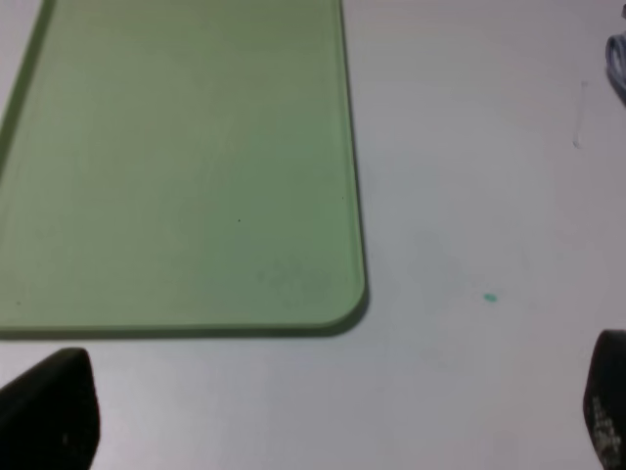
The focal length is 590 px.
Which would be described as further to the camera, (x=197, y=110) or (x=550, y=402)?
(x=197, y=110)

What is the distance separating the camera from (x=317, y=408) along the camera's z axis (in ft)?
1.163

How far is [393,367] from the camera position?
37.1cm

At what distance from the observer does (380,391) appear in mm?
363

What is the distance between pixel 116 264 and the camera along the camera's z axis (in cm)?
40.0

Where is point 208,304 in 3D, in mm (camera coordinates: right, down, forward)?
(-67, 46, 387)

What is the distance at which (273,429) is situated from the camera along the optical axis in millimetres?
347

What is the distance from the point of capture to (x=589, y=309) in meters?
0.401

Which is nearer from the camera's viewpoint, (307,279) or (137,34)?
(307,279)

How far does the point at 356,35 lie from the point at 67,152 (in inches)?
10.64

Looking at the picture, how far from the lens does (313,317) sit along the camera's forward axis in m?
0.385

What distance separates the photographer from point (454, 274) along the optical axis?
16.15 inches

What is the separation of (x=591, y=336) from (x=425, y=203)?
14.2cm

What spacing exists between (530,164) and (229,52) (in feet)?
0.882

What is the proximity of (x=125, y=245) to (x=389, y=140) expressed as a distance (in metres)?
0.217

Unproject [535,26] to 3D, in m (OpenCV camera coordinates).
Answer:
(0.210, -0.193, 0.564)

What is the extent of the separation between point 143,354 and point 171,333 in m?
0.021

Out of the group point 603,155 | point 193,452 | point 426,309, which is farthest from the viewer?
point 603,155

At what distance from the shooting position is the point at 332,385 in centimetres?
36.3

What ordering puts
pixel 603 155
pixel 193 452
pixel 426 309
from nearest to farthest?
pixel 193 452
pixel 426 309
pixel 603 155

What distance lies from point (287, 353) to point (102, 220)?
0.533ft

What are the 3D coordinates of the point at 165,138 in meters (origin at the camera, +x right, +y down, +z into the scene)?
(-0.113, -0.073, 0.463)

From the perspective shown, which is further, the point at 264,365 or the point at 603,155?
the point at 603,155
